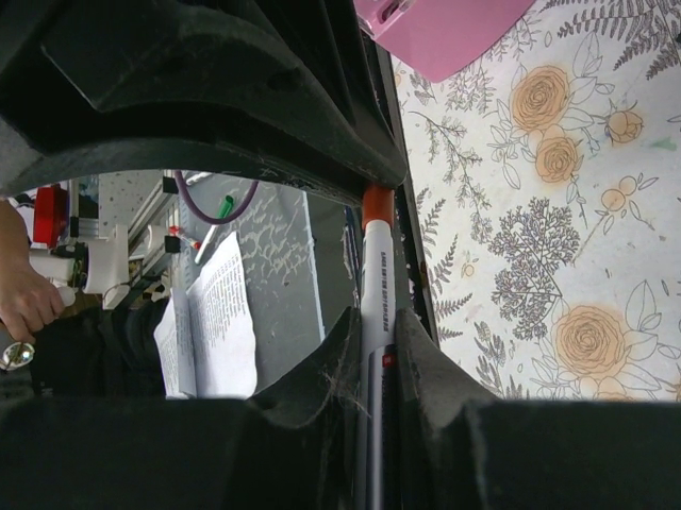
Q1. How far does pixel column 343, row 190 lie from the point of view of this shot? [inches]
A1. Pixel column 343, row 190 sits about 6.3in away.

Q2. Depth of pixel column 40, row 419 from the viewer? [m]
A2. 0.035m or so.

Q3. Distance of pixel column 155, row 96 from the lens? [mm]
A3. 86mm from the camera.

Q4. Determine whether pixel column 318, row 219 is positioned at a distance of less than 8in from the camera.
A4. No

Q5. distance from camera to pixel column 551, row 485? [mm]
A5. It's 29mm away.

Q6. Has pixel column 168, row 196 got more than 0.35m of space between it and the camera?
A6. Yes

